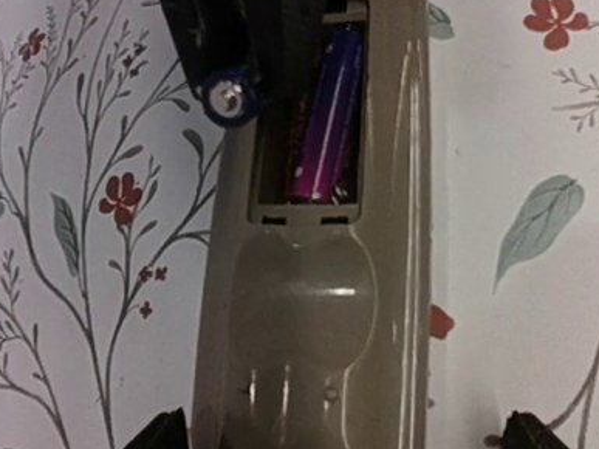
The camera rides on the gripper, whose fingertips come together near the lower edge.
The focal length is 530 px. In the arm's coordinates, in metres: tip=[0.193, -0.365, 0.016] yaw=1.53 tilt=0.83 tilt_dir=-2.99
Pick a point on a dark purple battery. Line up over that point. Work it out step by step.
Dark purple battery: at (339, 81)
Spot straight below the gripper: (345, 441)
Offset right in the image ≈ 0.000 m
Offset up in the image ≈ 0.076 m
Image right, in the arm's axes = (cos(yaw), sin(yaw)) = (cos(1.53), sin(1.53)) = (0.041, 0.999)
Image up, in the arm's axes = (-sin(yaw), cos(yaw)) = (-0.999, 0.041)
Move = offset right * image right + offset up * image up = 0.000 * (0.041, 0.999) + 0.076 * (-0.999, 0.041) = (-0.076, 0.003) m
Target = tip + move = (0.193, -0.365) + (-0.076, 0.003) = (0.117, -0.362) m
Length of the move = sqrt((-0.076)^2 + 0.003^2) = 0.076 m
Lined up before moving (within 0.02 m)? 0.076 >= 0.02, so no
